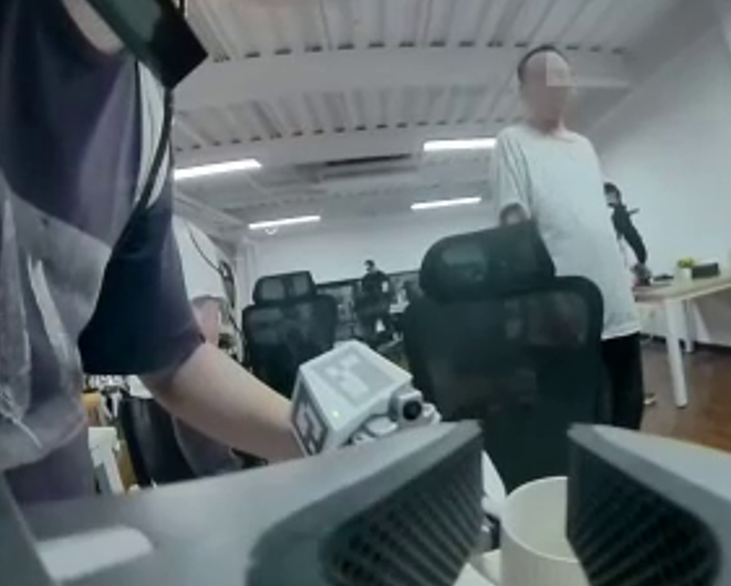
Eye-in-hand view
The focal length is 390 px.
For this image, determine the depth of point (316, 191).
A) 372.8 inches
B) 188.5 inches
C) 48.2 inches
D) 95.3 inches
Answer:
B
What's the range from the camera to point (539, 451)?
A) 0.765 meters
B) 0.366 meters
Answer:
A
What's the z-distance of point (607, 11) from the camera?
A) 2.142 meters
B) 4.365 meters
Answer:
A
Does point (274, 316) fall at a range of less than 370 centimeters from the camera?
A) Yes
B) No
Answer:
A
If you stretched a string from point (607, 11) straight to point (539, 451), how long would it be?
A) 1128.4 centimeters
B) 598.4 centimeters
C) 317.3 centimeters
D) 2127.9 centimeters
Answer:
C
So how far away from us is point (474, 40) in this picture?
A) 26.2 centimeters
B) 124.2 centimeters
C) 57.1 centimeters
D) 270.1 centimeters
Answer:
D
